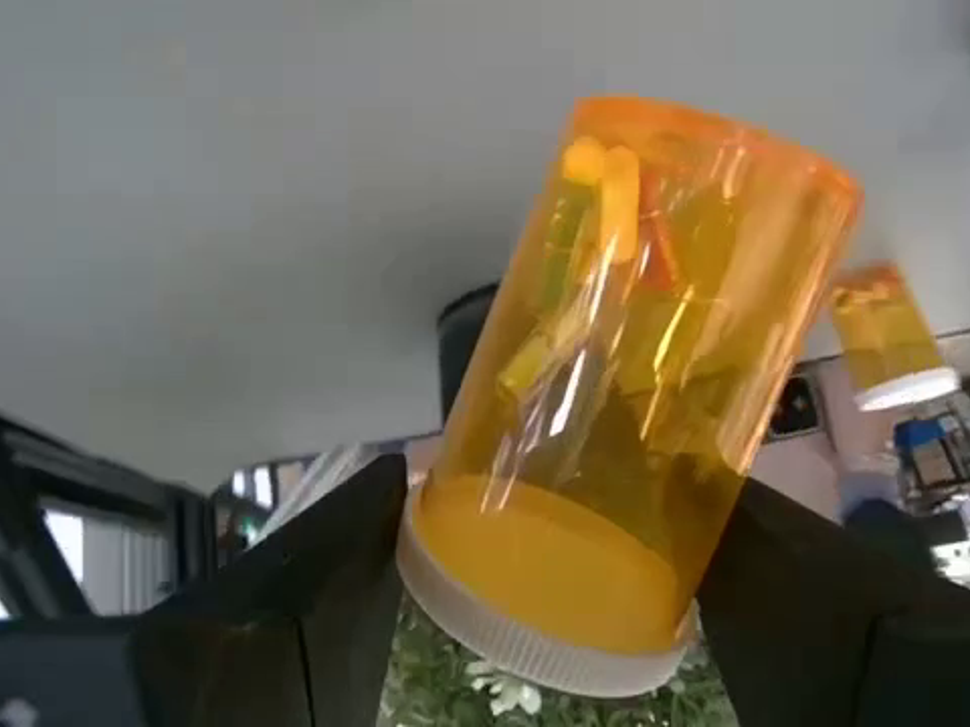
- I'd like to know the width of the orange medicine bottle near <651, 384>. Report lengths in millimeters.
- about 36 millimeters
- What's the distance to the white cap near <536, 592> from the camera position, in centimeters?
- about 7.5 centimeters
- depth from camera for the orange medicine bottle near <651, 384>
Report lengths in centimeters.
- about 7.5 centimeters
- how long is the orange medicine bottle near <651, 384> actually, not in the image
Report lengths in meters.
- about 0.067 meters
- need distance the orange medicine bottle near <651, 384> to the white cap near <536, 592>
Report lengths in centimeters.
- about 2.7 centimeters
